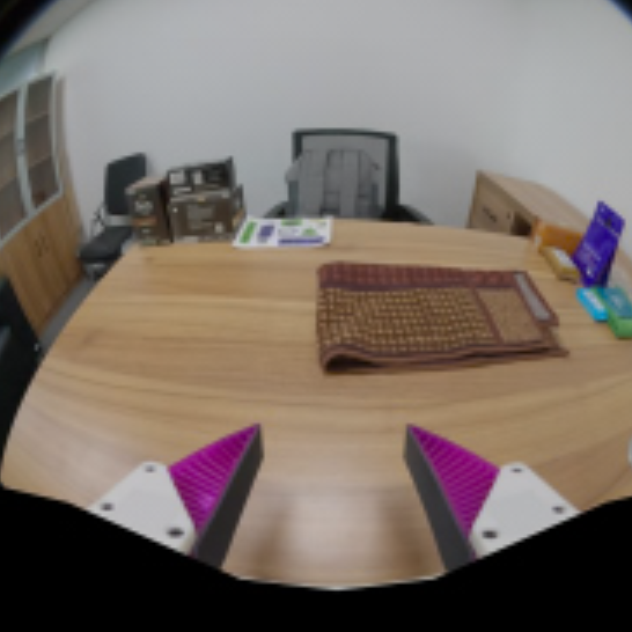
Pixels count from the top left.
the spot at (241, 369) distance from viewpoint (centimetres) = 35.0
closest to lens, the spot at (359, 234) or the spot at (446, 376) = spot at (446, 376)
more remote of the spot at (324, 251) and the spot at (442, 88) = spot at (442, 88)
